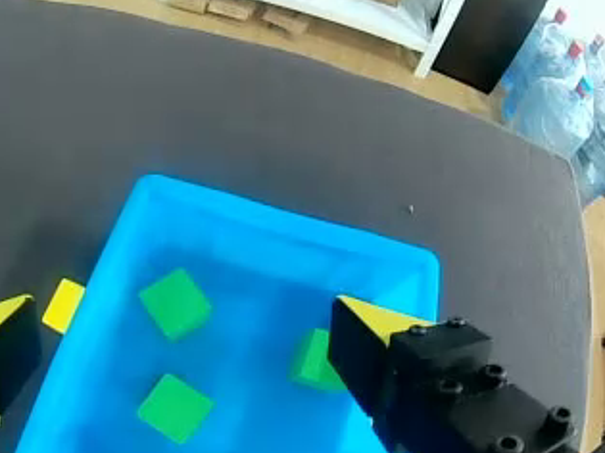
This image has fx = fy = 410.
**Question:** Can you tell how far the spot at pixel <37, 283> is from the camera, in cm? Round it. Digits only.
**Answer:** 22

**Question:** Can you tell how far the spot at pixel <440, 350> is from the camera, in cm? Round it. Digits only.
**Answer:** 8

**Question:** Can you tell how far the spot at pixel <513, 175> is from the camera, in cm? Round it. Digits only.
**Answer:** 36

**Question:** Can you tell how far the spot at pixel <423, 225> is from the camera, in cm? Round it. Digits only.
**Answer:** 31

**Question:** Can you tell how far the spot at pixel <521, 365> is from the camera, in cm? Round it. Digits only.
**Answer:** 28

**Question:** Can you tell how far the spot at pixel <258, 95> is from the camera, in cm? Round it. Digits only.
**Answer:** 33

